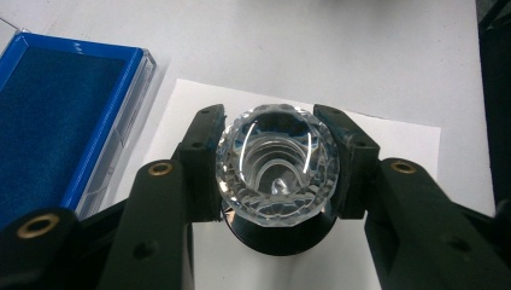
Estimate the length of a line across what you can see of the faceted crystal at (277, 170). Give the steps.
Physical span ≈ 4.4 cm
Endpoints: (277, 105), (277, 226)
Span in pixels = 226 - 105 = 121 px
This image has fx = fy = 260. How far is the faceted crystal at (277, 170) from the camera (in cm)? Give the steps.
Distance = focal length × physical span / span in pixels = 260 × 4.4 / 121 = 9.5 cm
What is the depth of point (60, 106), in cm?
14.0
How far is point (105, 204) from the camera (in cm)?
13.3
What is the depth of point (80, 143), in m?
0.132
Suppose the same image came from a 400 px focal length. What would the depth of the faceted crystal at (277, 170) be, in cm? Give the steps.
Distance = focal length × physical span / span in pixels = 400 × 4.4 / 121 = 14.5 cm
